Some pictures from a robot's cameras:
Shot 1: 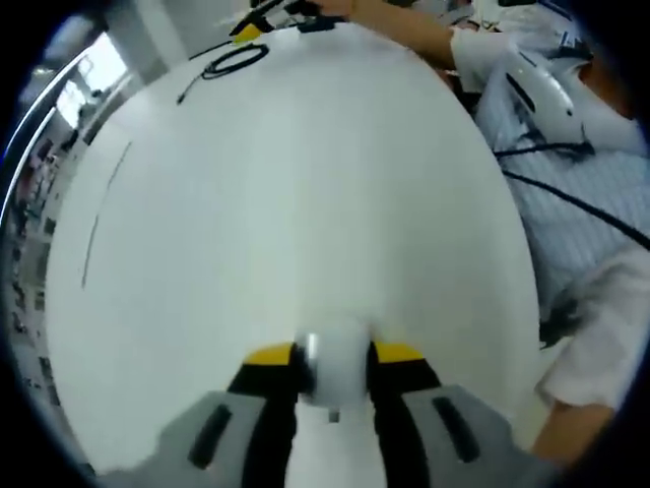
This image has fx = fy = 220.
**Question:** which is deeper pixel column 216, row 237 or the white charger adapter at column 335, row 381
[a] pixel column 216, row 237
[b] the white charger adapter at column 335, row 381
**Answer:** [a] pixel column 216, row 237

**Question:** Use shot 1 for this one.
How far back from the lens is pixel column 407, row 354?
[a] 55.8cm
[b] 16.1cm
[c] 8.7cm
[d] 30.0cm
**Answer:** [c] 8.7cm

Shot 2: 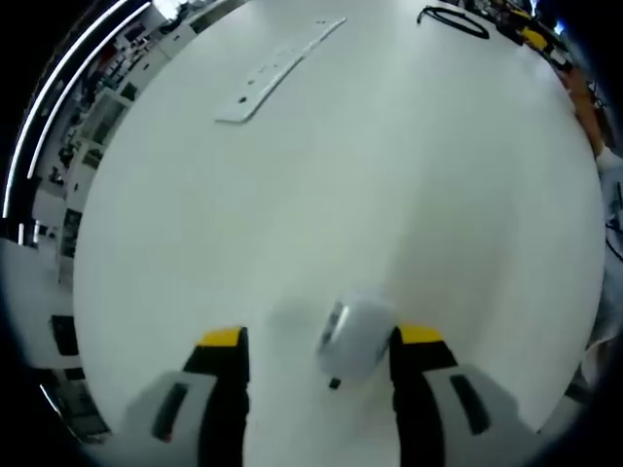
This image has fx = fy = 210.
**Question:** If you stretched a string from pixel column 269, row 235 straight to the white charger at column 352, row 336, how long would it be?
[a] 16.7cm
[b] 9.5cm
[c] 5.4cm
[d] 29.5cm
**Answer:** [b] 9.5cm

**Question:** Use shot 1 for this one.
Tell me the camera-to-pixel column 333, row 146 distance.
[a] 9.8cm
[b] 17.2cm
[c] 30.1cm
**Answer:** [b] 17.2cm

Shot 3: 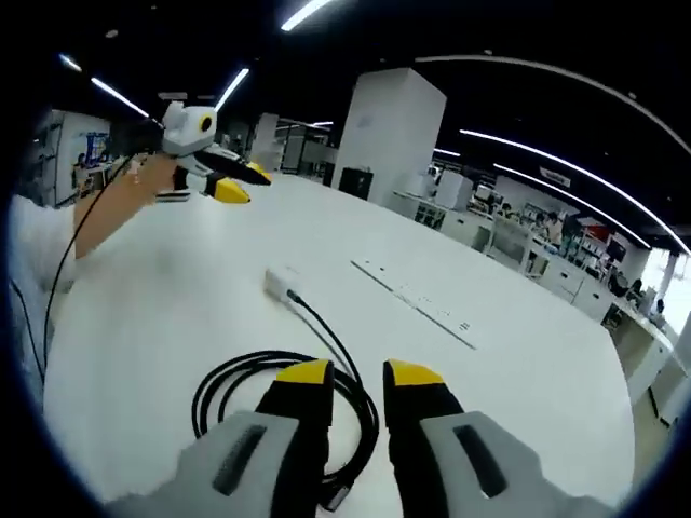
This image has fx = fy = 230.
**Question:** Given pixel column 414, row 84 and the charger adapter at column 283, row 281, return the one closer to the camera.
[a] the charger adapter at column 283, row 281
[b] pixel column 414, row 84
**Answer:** [a] the charger adapter at column 283, row 281

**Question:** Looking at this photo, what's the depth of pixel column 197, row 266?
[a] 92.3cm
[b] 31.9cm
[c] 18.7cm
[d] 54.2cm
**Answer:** [b] 31.9cm

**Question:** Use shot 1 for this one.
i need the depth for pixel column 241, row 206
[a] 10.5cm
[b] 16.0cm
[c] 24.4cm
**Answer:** [b] 16.0cm

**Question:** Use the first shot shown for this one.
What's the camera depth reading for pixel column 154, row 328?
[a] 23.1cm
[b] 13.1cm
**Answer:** [b] 13.1cm

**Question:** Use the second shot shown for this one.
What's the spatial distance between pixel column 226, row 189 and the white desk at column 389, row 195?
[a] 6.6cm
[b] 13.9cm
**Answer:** [b] 13.9cm

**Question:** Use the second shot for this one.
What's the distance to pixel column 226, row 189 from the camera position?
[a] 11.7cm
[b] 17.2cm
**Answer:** [b] 17.2cm

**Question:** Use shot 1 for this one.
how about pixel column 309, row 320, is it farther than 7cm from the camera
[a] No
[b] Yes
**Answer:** [b] Yes

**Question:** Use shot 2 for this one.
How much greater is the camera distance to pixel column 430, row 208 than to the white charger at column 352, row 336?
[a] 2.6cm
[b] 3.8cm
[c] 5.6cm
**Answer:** [b] 3.8cm

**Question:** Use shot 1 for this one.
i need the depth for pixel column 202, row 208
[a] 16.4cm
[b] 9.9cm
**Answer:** [a] 16.4cm

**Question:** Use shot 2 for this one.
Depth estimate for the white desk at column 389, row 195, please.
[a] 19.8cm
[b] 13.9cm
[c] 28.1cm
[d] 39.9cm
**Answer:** [b] 13.9cm

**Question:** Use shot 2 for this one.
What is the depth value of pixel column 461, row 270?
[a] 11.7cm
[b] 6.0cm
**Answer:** [a] 11.7cm

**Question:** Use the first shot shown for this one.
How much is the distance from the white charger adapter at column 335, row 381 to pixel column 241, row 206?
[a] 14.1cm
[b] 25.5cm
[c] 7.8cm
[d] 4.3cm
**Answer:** [a] 14.1cm

